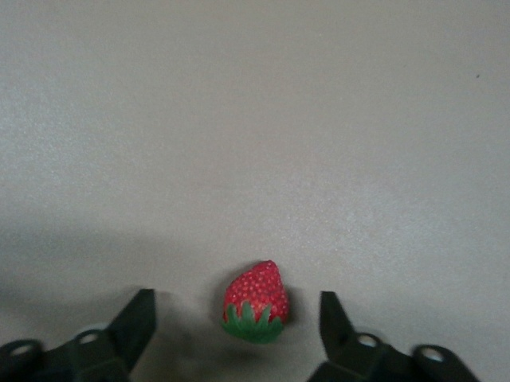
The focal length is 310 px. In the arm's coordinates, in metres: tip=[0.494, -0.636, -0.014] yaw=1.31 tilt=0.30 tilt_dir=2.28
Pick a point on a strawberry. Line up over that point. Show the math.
Strawberry: pixel (256, 305)
Where the gripper would land: (238, 311)
Offset right in the image ≈ 0.004 m
Offset up in the image ≈ 0.008 m
Image right, in the arm's axes = (cos(yaw), sin(yaw)) = (cos(1.31), sin(1.31)) = (0.258, 0.966)
Image up, in the arm's axes = (-sin(yaw), cos(yaw)) = (-0.966, 0.258)
Move = offset right × image right + offset up × image up = 0.004 × (0.258, 0.966) + 0.008 × (-0.966, 0.258) = (-0.007, 0.006) m
Goal = tip + move = (0.494, -0.636) + (-0.007, 0.006) = (0.487, -0.630) m
Length of the move = √((-0.007)² + 0.006²) = 0.009 m
Lined up already (within 0.02 m)? 0.009 < 0.02, so yes
